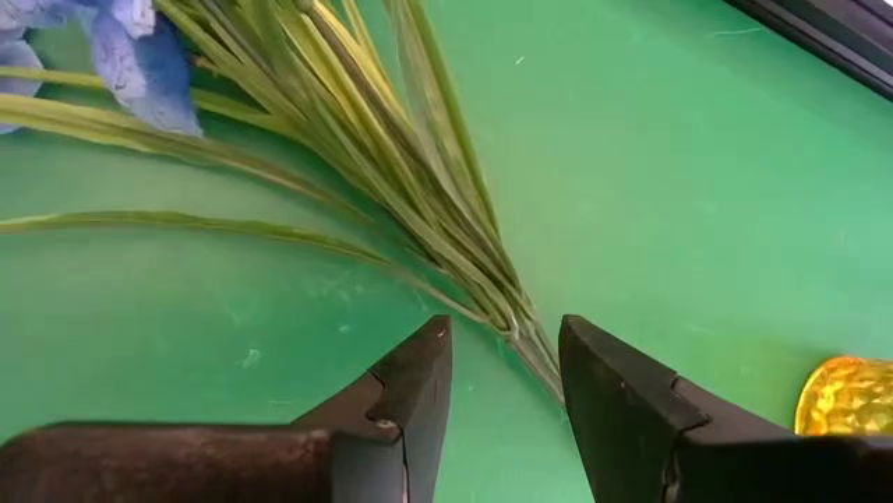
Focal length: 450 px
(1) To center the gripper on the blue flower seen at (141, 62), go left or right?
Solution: left
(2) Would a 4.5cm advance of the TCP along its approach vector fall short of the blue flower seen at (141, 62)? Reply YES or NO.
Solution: NO
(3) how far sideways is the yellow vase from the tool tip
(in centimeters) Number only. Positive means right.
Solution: 15.2
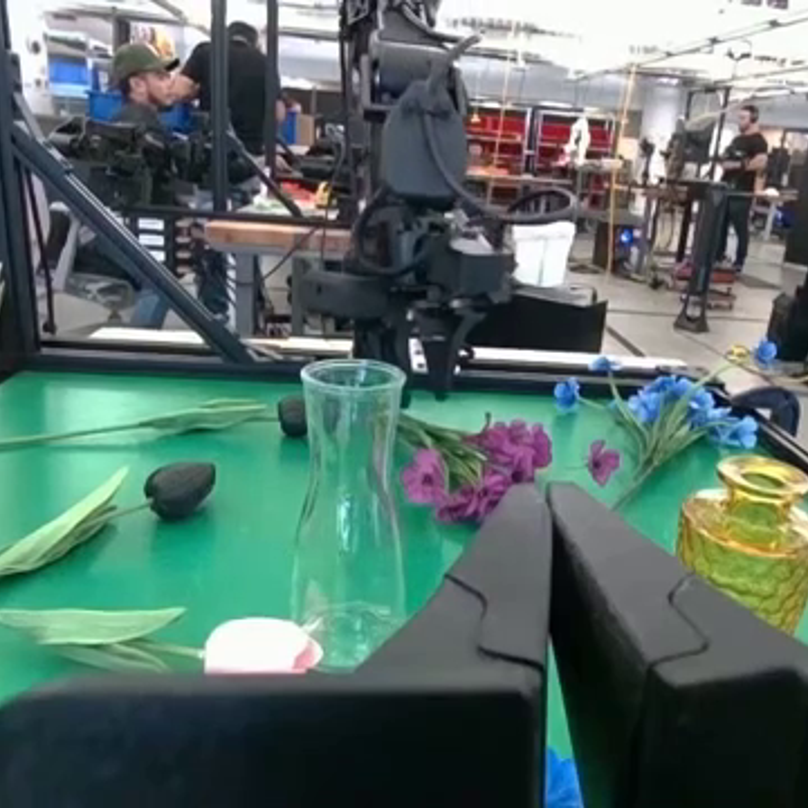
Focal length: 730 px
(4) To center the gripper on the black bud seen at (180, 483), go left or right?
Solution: left
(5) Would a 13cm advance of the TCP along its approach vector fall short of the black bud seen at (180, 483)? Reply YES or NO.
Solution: YES
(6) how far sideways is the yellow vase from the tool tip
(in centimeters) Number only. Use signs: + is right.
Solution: 13.2
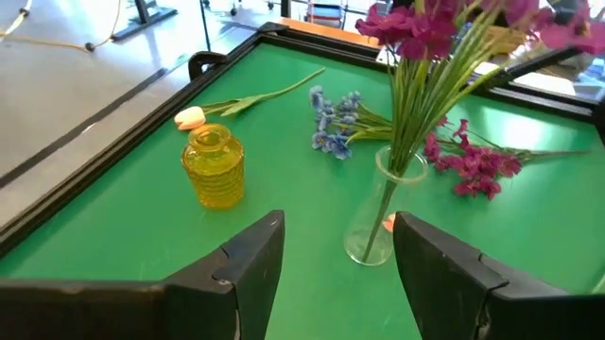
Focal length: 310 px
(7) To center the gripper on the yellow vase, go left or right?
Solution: left
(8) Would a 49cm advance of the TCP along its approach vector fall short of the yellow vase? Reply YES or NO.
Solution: NO
